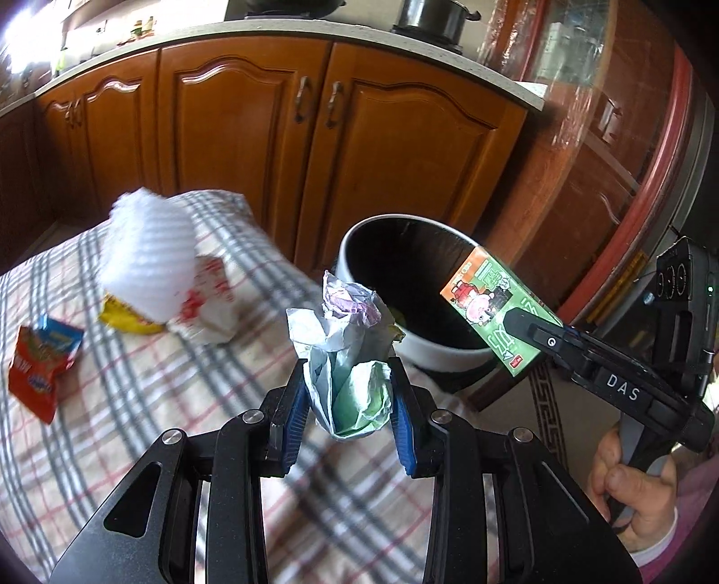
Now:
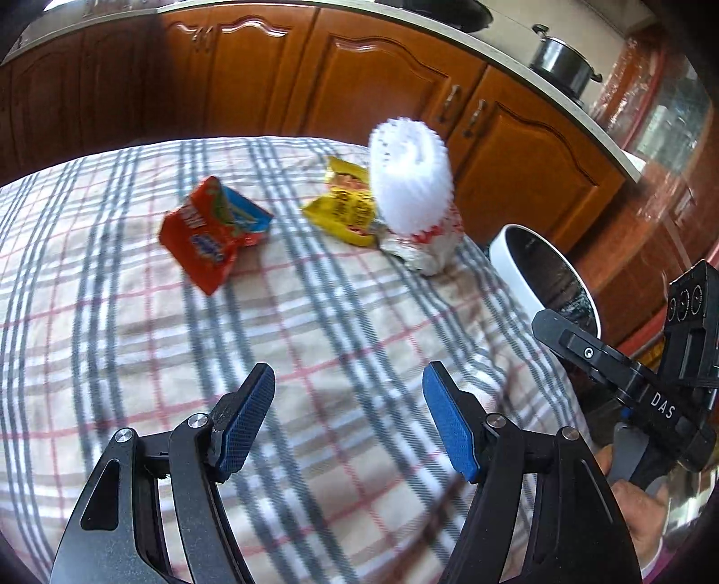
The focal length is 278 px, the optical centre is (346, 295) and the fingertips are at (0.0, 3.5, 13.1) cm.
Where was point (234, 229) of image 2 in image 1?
[48, 362]
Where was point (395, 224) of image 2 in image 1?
[149, 312]
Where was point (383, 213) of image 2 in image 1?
[134, 306]
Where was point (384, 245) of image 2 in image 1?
[170, 327]
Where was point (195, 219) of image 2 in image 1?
[24, 364]
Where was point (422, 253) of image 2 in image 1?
[195, 328]
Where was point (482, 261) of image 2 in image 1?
[301, 296]
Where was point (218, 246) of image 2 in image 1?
[45, 379]
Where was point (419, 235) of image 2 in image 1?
[184, 311]
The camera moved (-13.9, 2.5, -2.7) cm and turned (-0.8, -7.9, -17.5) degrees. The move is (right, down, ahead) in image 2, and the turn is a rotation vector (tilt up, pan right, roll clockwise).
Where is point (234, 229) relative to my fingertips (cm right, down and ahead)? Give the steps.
Match in image 1: (48, 362)
Lens distortion: too large to triangulate
Estimated depth ~ 16.9 cm
Right of the camera ~ -7.4 cm
Down from the camera ~ -4.4 cm
Offset = (right, down, depth) - fingertips = (-7.4, -4.4, 16.9) - (0.0, 3.5, 13.1) = (-7.4, -7.9, 3.8) cm
If I closed now, would that point be between the fingertips? no
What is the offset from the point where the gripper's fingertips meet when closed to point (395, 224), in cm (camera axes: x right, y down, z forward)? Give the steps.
Match in image 1: (149, 312)
Lens distortion: too large to triangulate
Estimated depth ~ 18.6 cm
Right of the camera ~ 3.4 cm
Down from the camera ~ -4.9 cm
Offset = (right, down, depth) - fingertips = (3.4, -4.9, 18.6) - (0.0, 3.5, 13.1) = (3.4, -8.4, 5.5) cm
If I closed now, would that point be between the fingertips? no
